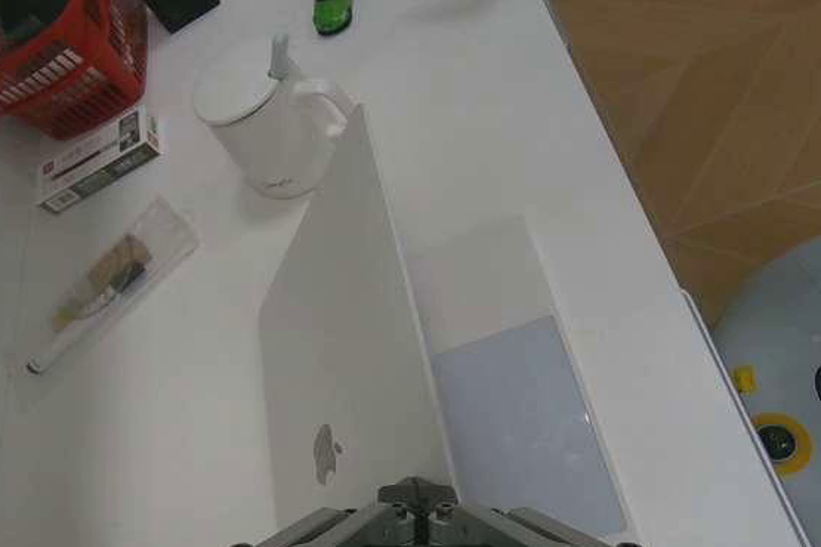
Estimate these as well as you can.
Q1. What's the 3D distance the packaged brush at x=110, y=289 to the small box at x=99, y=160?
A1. 16.6 centimetres

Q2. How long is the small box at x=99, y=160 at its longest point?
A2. 15.1 centimetres

